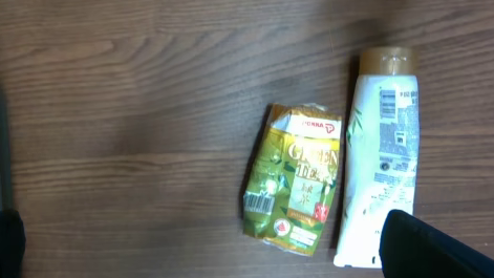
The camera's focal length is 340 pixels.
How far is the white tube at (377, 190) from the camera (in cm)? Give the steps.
Real span ≈ 20.0 cm
Edges: (370, 268), (391, 55)
Span in the image = √((391 - 370)² + (268 - 55)²) = 214 px
Distance = focal length × real span / span in the image = 340 × 20.0 / 214 = 31.8 cm
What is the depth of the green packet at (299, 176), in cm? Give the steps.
Real span ≈ 7.4 cm
Edges: (253, 163), (334, 187)
Span in the image = √((334 - 253)² + (187 - 163)²) = 84 px
Distance = focal length × real span / span in the image = 340 × 7.4 / 84 = 30.0 cm
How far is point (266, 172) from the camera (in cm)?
31.8
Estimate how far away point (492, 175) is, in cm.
33.7
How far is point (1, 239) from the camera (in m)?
0.09
